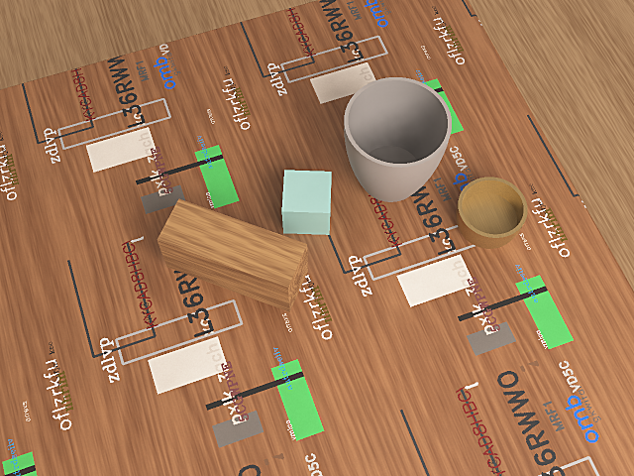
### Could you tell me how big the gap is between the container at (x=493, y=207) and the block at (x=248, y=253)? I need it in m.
0.101

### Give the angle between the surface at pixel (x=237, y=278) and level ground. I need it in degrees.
90

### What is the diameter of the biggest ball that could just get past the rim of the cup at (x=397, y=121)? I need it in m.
0.061

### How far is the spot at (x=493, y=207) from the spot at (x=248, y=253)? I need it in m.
0.168

